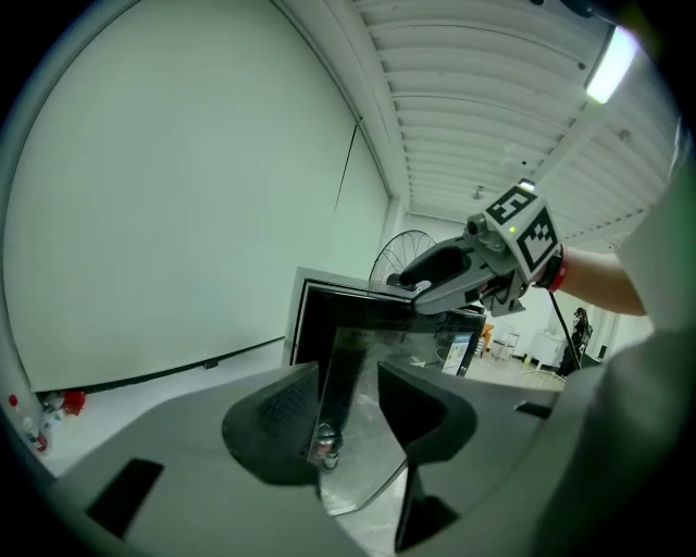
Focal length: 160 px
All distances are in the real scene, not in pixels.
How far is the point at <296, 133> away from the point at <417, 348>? roughly 120.5 centimeters
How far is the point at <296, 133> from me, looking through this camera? roughly 77.4 centimeters
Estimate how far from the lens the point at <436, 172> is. roughly 217.1 centimeters
